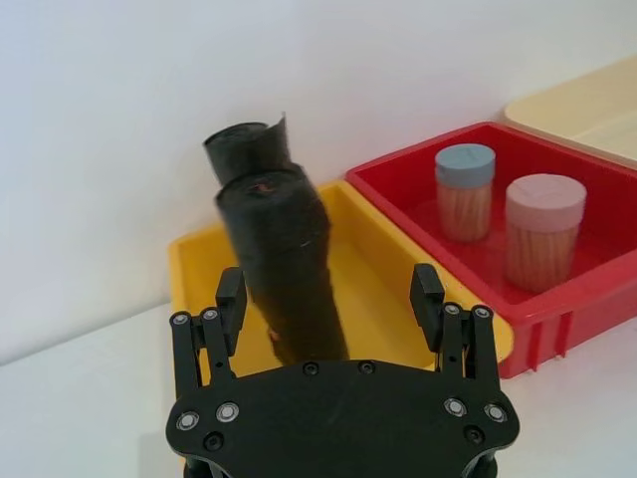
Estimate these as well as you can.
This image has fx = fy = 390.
How far is the spot at pixel (346,220) to the spot at pixel (305,64)? [cm] Roughly is fine. -> Roughly 15 cm.
Of the spot at pixel (541,93) and the spot at pixel (563,365), which one is farther from the camera? -> The spot at pixel (541,93), I'd say.
Range to the spot at pixel (602,360)? [cm] Roughly is fine. -> That's 26 cm.
Hey, which is nearer the camera, the spot at pixel (97,458) or the spot at pixel (305,64)? -> The spot at pixel (97,458) is closest.
